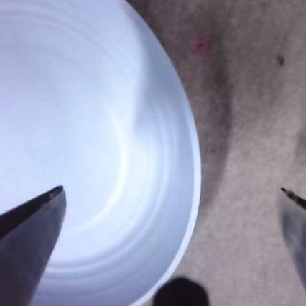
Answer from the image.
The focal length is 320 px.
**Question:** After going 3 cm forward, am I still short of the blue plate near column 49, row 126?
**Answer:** yes

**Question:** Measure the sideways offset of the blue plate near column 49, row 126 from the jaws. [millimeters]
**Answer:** 73 mm left

